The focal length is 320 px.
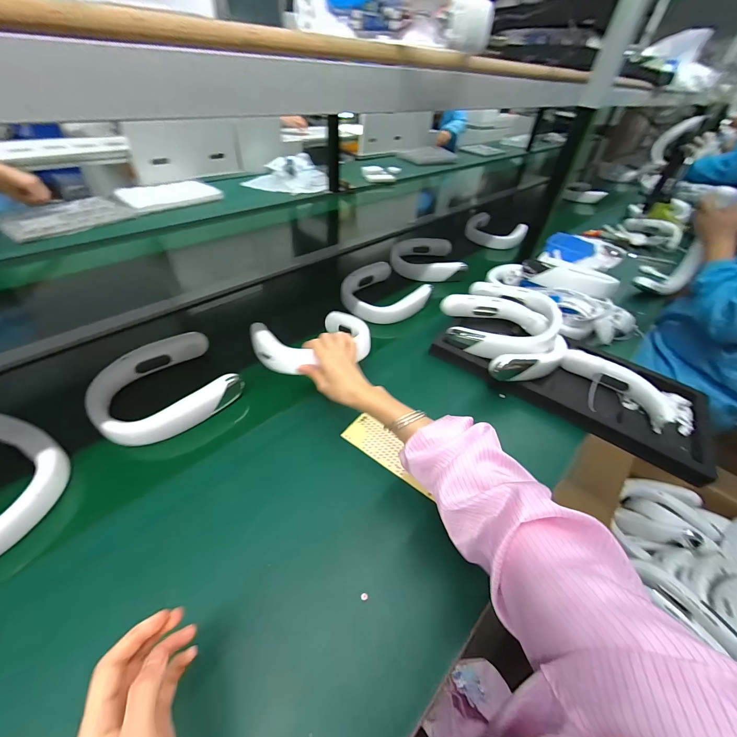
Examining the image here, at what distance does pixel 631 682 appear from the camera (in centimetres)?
17.4

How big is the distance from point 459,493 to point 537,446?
1.103 feet

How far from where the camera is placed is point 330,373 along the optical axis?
0.462 meters

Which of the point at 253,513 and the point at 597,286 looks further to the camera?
the point at 597,286

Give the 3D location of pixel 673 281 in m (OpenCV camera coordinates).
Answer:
(0.940, -0.268, 0.998)

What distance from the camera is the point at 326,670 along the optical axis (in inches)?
12.83

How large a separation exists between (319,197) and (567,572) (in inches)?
62.20

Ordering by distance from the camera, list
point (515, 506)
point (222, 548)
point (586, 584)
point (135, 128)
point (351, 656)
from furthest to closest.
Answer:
point (135, 128), point (222, 548), point (351, 656), point (515, 506), point (586, 584)

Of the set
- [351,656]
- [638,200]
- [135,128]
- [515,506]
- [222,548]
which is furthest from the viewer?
[638,200]

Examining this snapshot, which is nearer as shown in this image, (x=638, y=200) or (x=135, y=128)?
(x=135, y=128)

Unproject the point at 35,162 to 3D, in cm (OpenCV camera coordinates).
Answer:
(-117.6, -72.9, 114.4)

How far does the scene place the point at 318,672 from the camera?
325 millimetres

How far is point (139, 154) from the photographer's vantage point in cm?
121.5

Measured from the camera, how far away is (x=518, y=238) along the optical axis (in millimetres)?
1108

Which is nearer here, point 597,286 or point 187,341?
point 187,341

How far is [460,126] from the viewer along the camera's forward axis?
7.285 ft

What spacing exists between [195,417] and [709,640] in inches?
41.10

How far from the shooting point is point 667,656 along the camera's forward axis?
0.179 m

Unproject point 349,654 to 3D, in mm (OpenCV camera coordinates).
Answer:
(-20, 295, 335)

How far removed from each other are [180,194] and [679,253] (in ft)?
5.735

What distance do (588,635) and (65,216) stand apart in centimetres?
147.4

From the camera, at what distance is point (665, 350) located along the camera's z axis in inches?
40.45

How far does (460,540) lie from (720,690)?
205mm
